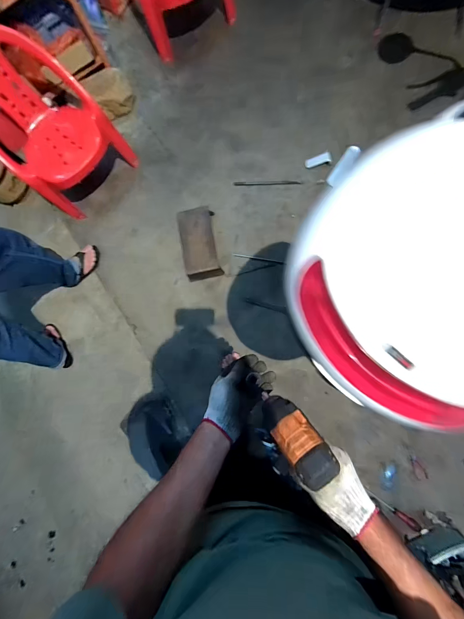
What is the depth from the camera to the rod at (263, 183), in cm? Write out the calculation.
Edge pixels: (233, 184), (301, 182)
Physical size across the line of sight ~ 34.4 cm
Size in the image = sqrt((301 - 233)**2 + (184 - 182)**2) = 68 px
Focal length ~ 280 px
Distance = focal length * physical size / size in the image = 280 * 34.4 / 68 = 141.6 cm
